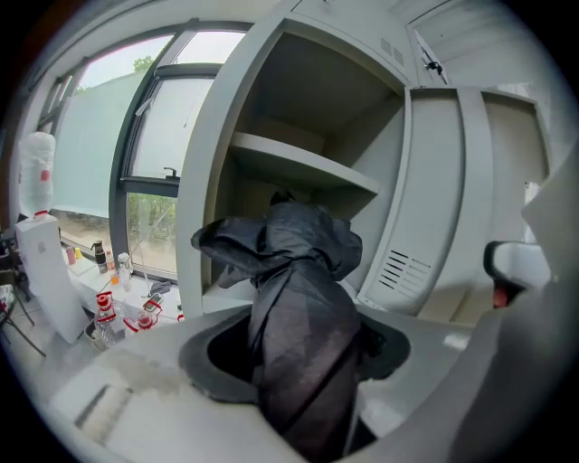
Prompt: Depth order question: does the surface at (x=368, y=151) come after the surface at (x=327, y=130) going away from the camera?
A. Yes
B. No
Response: B.

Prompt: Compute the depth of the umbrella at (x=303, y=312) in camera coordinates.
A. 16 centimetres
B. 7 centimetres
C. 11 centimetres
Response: B.

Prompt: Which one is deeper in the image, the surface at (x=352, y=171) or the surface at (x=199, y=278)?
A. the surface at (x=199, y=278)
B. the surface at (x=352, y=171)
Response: B.

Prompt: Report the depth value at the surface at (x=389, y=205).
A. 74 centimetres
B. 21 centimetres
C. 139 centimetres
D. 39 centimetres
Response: B.

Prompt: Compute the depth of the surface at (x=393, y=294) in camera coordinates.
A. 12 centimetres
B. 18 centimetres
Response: B.

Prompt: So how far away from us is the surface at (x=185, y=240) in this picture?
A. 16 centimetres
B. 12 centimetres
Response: B.

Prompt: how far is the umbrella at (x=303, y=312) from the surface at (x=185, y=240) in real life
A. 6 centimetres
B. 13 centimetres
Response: B.

